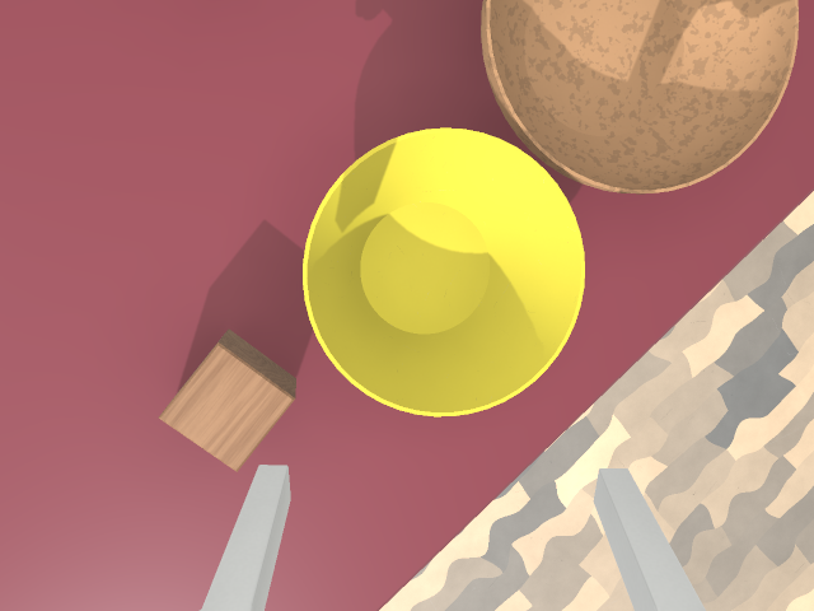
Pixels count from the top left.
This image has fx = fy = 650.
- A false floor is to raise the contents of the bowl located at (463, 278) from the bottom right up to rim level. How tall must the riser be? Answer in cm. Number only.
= 3.6
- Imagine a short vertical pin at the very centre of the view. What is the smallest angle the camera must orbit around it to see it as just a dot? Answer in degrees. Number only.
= 11
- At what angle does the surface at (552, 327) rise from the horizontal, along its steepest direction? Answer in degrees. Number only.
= 65
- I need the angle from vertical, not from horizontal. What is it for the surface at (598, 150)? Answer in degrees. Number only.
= 58
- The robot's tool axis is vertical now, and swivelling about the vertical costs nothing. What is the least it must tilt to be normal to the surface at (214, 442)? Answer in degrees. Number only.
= 0
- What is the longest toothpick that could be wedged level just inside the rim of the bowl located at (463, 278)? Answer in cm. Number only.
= 8.4
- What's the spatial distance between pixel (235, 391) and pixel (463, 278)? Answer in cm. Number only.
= 8.8
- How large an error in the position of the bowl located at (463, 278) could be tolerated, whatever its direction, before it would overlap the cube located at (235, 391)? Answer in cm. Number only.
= 2.0
